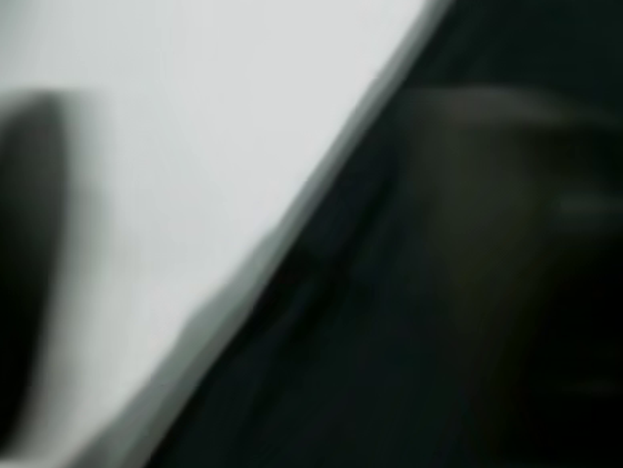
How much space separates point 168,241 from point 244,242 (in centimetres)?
1.9

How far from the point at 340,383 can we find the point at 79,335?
0.209 ft

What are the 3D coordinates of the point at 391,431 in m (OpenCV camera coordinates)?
(0.019, 0.047, 0.214)

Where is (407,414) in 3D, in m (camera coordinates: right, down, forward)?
(0.023, 0.043, 0.215)

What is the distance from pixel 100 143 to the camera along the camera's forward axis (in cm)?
21.6

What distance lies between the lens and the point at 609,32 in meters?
0.237

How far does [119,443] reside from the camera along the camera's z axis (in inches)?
8.20

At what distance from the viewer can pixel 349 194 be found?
0.219 m

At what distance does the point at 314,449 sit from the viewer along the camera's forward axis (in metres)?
0.212

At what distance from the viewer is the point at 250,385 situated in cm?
21.1

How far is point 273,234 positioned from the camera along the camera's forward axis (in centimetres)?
22.0

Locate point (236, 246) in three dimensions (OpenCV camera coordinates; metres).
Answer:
(-0.019, 0.003, 0.219)

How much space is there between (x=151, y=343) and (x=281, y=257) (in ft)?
0.125

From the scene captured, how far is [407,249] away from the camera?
21.9cm

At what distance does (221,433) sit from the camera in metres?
0.209

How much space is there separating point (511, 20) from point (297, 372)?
0.109 meters

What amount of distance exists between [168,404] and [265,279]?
0.037 meters

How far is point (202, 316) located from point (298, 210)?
36 mm
